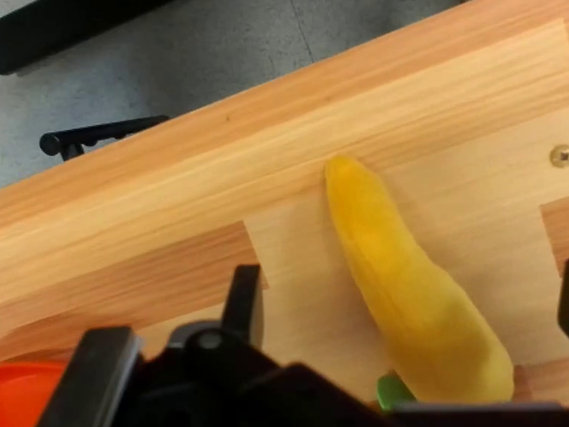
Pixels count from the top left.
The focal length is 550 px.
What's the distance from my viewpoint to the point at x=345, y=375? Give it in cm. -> About 22.8 cm.
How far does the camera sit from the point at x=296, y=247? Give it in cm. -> About 22.1 cm.
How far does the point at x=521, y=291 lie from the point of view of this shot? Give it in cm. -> About 20.6 cm.
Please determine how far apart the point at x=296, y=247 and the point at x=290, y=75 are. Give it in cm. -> About 6.6 cm.
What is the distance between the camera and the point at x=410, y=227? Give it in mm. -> About 210 mm.
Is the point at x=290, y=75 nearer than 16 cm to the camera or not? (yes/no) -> No.
